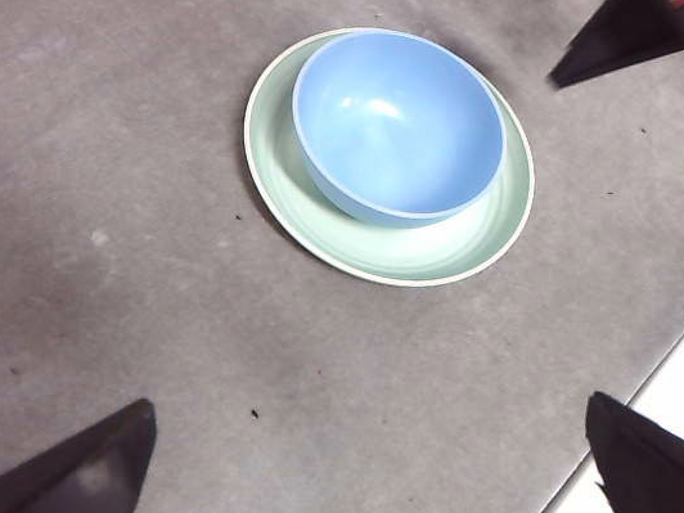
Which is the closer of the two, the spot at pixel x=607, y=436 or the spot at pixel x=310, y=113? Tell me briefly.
The spot at pixel x=607, y=436 is in front.
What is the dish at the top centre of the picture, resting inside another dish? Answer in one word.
Bowl
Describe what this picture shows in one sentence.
A blue bowl sits on a pale green plate on a grey surface, with dark gripper parts visible at the edges of the view.
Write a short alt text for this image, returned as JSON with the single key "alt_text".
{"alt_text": "A blue bowl on a pale green plate, set on a grey surface and seen from above"}
